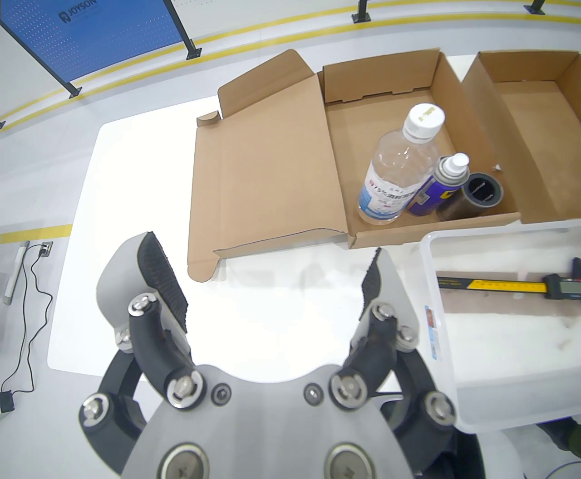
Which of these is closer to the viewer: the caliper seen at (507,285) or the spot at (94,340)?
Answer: It looks like the caliper seen at (507,285) is nearer.
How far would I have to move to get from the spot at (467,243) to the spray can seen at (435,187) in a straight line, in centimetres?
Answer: 12.2 cm
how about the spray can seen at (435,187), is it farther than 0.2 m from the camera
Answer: Yes.
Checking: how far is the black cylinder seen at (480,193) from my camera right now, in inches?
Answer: About 10.7 in from the camera.
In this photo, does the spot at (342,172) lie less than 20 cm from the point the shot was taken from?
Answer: No.
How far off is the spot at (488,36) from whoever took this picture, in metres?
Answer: I'd say 1.338 m.
